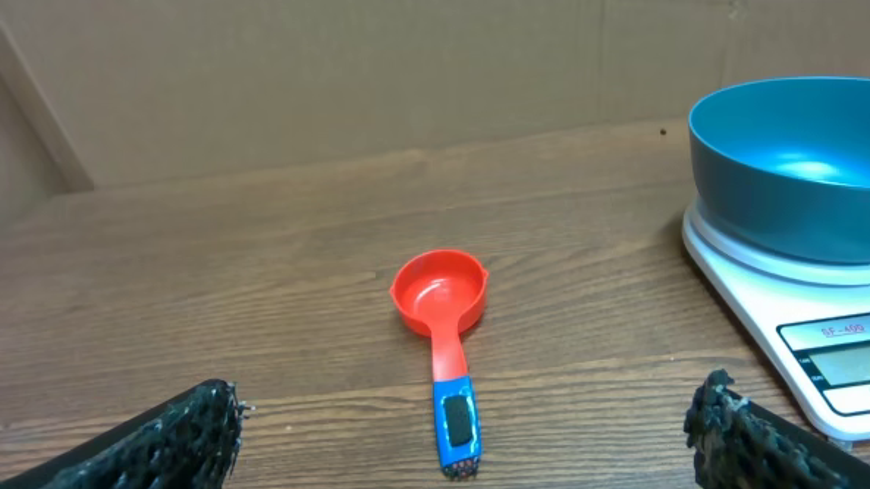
Report fingertip-to-blue bowl at (816,144) range. In cm, please.
Answer:
38.5 cm
tool tip to the scoop at (437,288), distance please
In cm, please.
Answer:
24.6 cm
Under 50 cm from my fingertips to the white scale at (839,319)?
Answer:
Yes
how far forward must the claw go to be level with the blue handle at (455,397)
In cm, please.
Answer:
12.4 cm
How far do I shift left or right to line up with the blue handle at (455,397) in cm?
Answer:
Left: 0.8 cm
